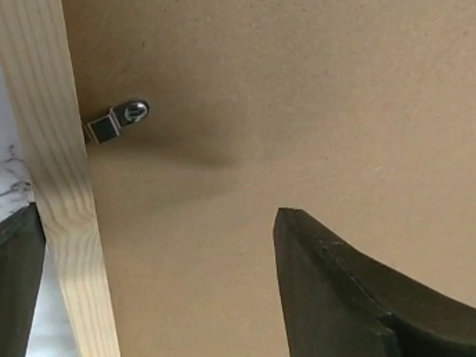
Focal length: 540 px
> From the fingertips, how far forward (along the gripper axis) is the small metal clip?
approximately 1.7 cm
> In which direction and by how much should the end effector translate sideways to align with the small metal clip?
left by 1.7 cm
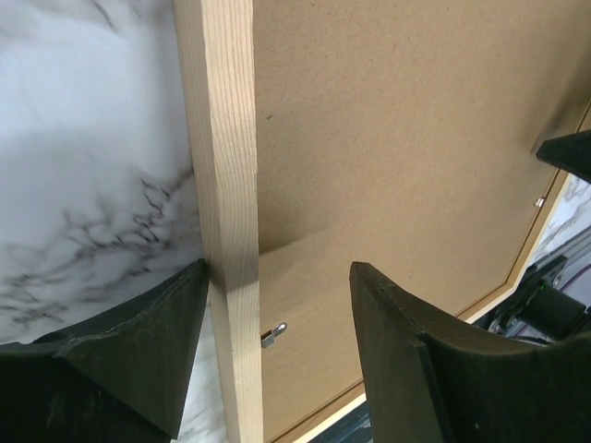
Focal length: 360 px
> In which direction and by how much should the end effector translate sideways to align with the small metal clip at (268, 339)?
left by 1.0 cm
